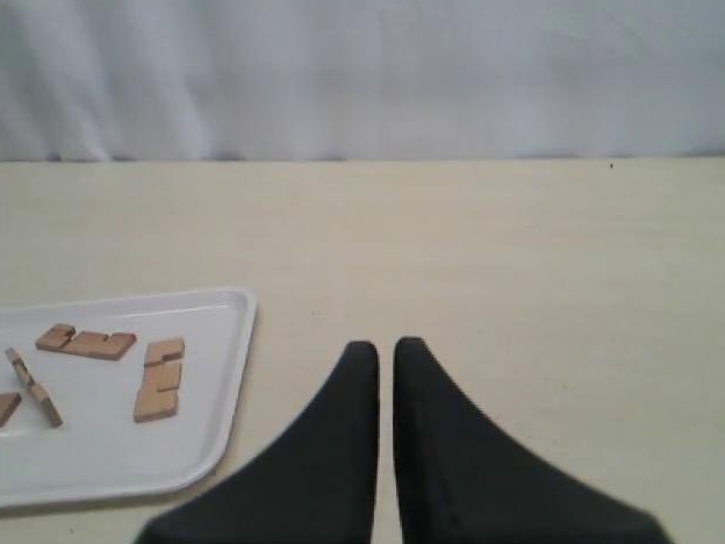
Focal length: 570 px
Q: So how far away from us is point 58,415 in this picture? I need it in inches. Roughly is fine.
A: Approx. 15in
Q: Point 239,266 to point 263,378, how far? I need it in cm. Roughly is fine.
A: Approx. 16cm
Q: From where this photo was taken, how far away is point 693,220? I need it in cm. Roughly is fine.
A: Approx. 53cm
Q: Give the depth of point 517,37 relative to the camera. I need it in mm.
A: Approx. 597mm
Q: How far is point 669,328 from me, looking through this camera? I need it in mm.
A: Approx. 412mm
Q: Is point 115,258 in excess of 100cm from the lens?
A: No
